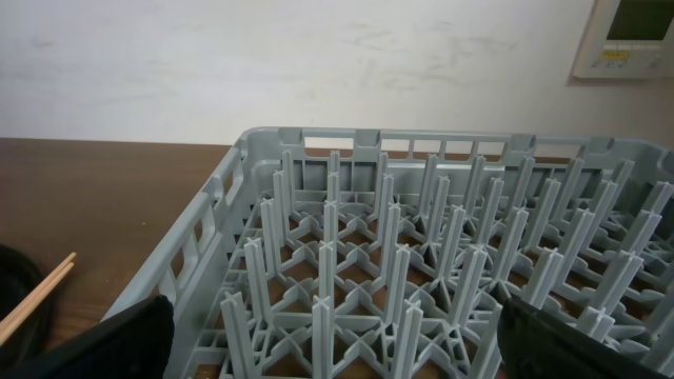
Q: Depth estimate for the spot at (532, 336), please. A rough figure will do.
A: 3 inches
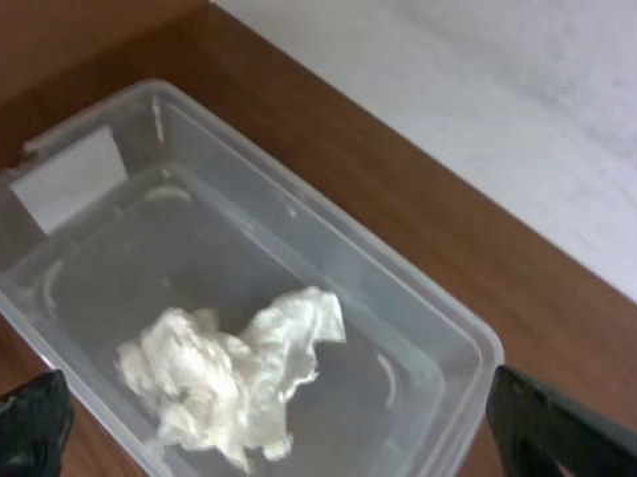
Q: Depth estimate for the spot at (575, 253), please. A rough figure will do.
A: 17 inches
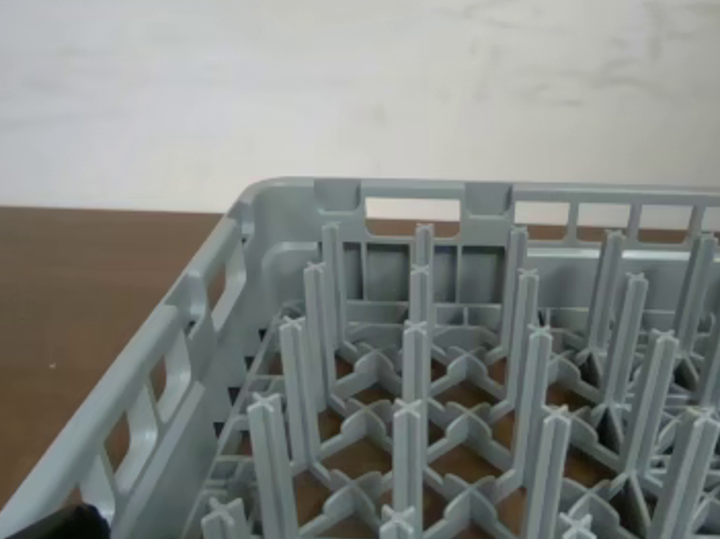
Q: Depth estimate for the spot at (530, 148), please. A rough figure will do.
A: 23 inches
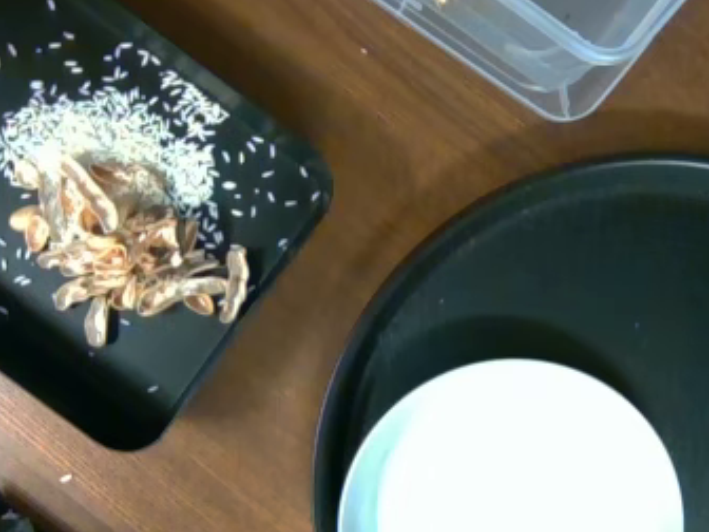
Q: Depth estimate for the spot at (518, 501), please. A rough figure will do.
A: 15 inches
